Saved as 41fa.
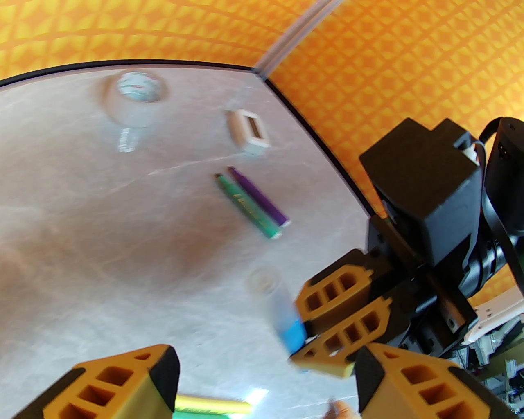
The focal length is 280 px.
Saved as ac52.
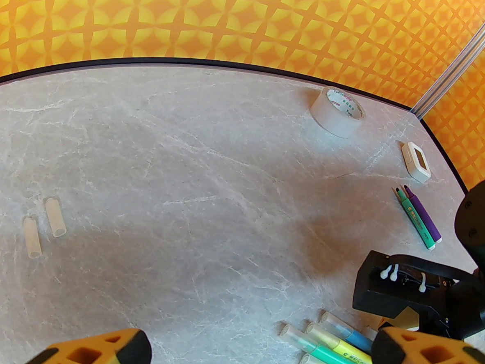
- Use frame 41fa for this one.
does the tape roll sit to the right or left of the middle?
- left
